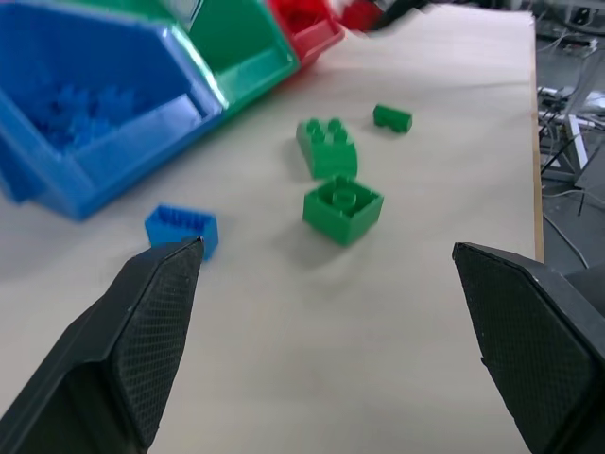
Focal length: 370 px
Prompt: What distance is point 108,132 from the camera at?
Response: About 221 mm from the camera.

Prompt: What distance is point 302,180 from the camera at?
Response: About 252 mm from the camera.

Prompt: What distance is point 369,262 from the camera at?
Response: About 198 mm from the camera.

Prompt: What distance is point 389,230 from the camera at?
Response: About 217 mm from the camera.

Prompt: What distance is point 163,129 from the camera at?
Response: About 226 mm from the camera.

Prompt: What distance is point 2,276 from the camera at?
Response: About 183 mm from the camera.

